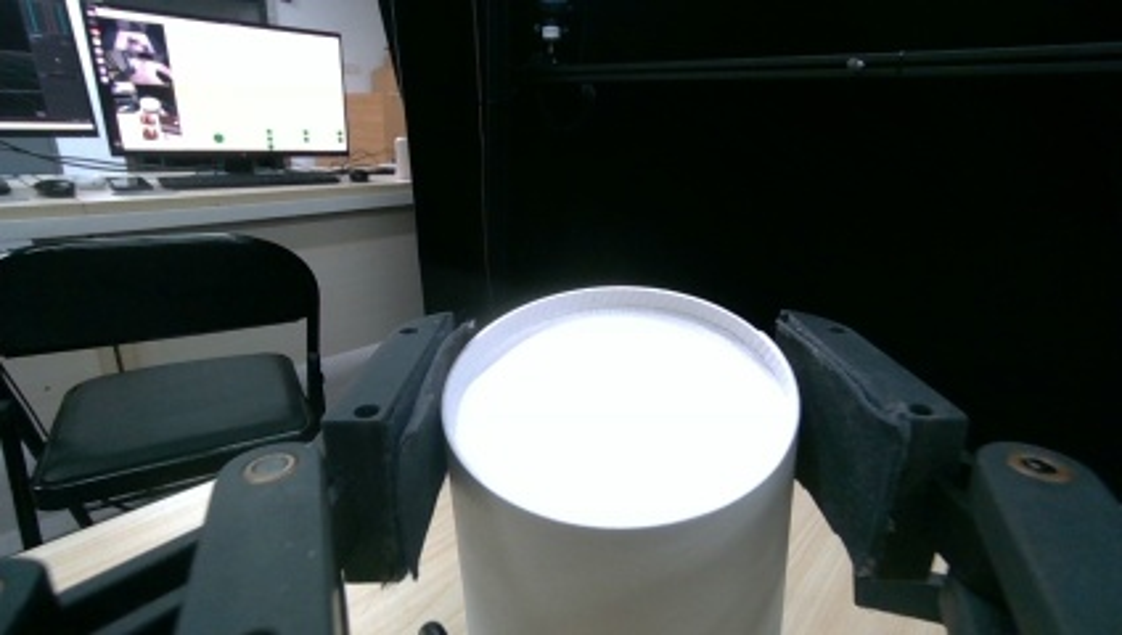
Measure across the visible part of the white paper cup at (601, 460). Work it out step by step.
Physical size: about 4.8 cm
Endpoints: (451, 460), (792, 460)
Size in the image = 792 - 451 = 341 px
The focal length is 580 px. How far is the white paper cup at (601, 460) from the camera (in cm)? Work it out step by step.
Distance = focal length * physical size / size in the image = 580 * 4.8 / 341 = 8.2 cm
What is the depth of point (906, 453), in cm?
7.0
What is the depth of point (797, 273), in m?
1.087
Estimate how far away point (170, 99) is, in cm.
146.8
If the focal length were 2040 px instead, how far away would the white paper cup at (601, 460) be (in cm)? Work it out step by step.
Distance = focal length * physical size / size in the image = 2040 * 4.8 / 341 = 28.7 cm
